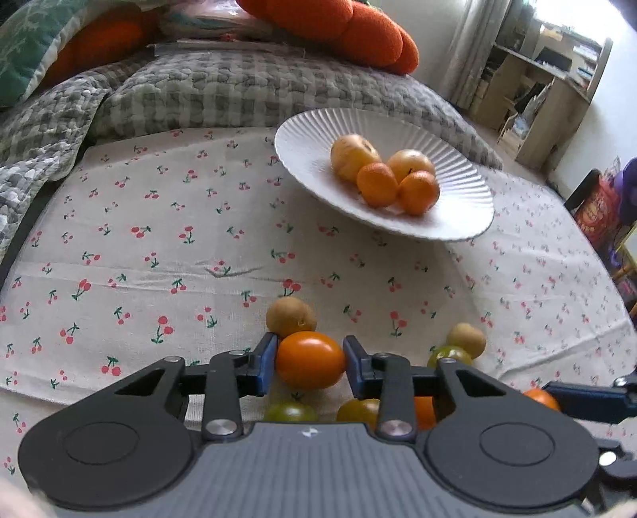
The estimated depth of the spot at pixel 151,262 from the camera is 19.2 centimetres.
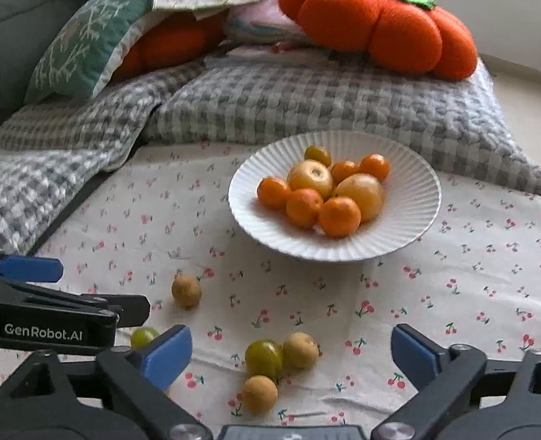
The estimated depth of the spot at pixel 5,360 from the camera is 27.5 centimetres.
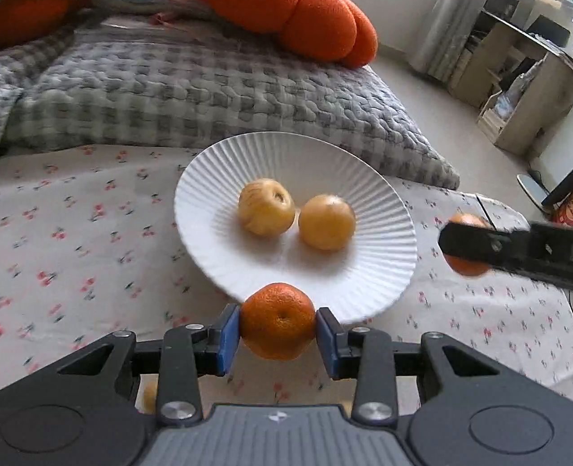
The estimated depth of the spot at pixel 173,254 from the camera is 26.9 centimetres.
